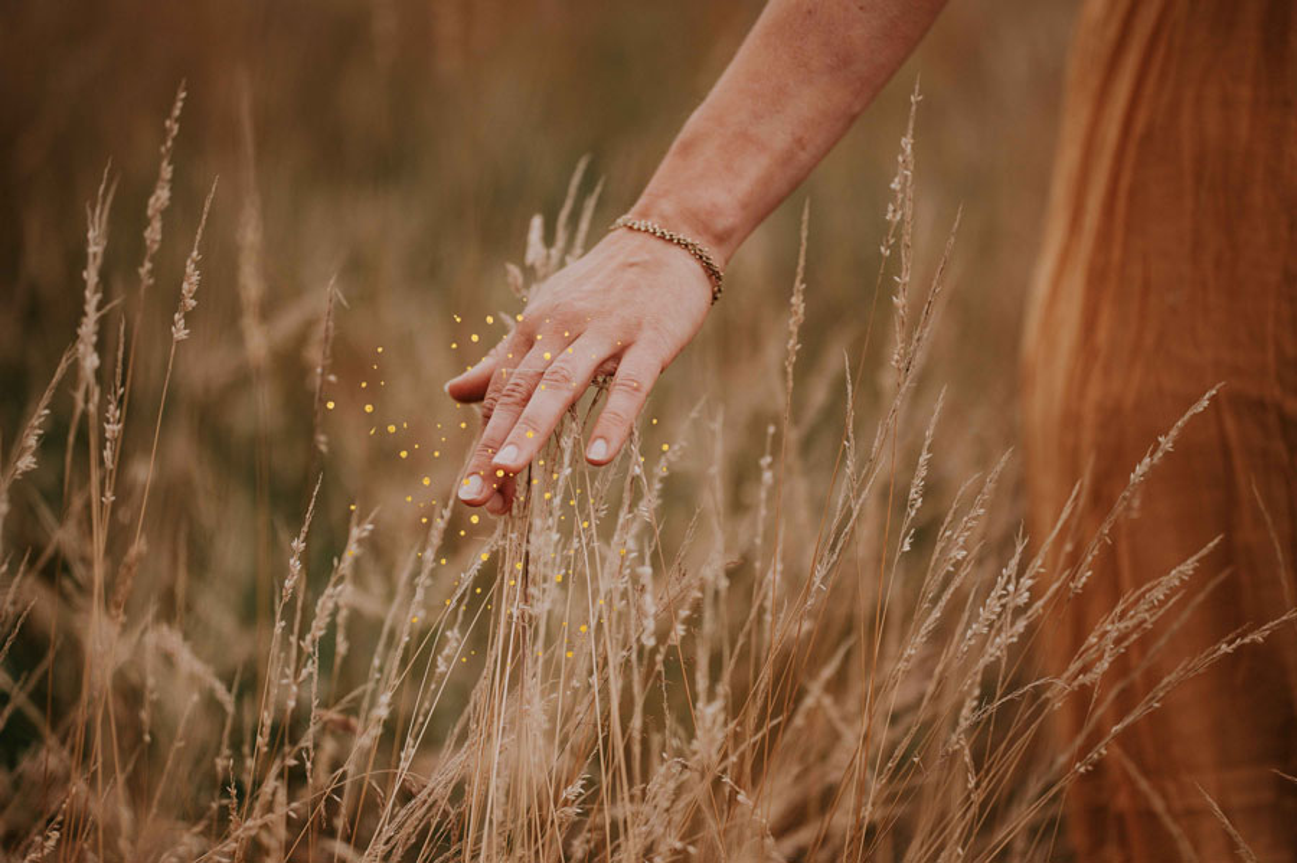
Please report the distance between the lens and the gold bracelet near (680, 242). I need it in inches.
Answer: 25 in.
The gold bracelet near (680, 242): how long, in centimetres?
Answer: 6 cm.
